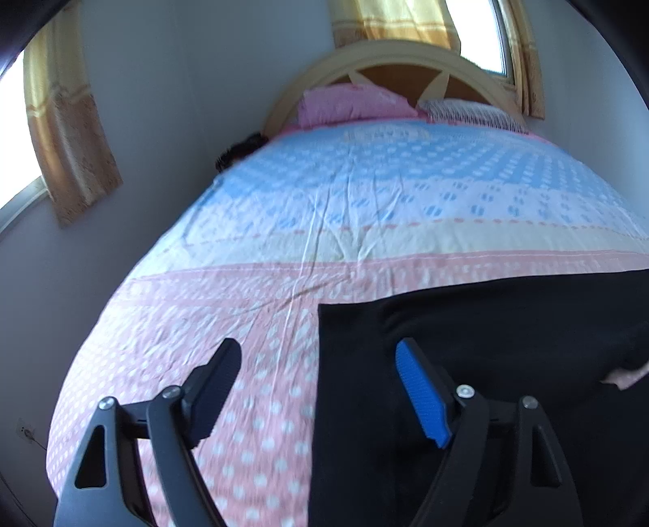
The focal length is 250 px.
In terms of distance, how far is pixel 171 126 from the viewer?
46.48 inches

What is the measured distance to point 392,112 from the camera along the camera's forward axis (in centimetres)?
97.7

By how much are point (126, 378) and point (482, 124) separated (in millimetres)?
1612

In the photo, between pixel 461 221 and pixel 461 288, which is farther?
pixel 461 221

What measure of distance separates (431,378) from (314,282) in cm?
19.0

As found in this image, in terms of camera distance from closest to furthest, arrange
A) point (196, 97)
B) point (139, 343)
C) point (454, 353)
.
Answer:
point (454, 353) < point (139, 343) < point (196, 97)

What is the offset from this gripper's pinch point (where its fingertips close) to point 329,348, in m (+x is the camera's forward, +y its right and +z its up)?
(0.055, 0.010, -0.021)

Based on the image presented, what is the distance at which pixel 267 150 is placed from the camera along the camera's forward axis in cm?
89.0

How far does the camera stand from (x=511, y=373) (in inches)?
4.88

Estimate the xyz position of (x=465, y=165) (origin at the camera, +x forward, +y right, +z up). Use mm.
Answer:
(457, 343, 256)

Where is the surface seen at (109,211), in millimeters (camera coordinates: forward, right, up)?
(840, -986, 309)

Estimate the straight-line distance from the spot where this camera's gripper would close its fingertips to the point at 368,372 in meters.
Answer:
0.059

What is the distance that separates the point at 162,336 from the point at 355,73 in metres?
1.686

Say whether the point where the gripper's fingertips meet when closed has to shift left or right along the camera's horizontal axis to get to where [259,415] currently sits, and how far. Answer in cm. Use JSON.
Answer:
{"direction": "left", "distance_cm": 4.3}

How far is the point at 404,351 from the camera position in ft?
0.337

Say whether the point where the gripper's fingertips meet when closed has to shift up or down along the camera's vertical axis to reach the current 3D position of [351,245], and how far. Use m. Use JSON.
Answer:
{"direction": "up", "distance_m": 0.072}

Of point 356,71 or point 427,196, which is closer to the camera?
point 427,196

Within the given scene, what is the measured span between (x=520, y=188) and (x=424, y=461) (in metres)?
0.514

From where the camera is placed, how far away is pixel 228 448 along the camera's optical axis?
0.140m

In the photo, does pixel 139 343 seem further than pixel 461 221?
No

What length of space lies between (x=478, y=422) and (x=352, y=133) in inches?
39.39

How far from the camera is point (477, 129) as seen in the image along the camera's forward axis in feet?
2.634

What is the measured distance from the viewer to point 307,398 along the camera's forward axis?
16.8 cm

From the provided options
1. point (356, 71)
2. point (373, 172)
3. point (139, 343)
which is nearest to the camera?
point (139, 343)

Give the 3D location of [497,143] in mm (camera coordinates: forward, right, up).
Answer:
(625, 651, 483)

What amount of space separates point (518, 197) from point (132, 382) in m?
0.632

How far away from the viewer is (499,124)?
2.927ft
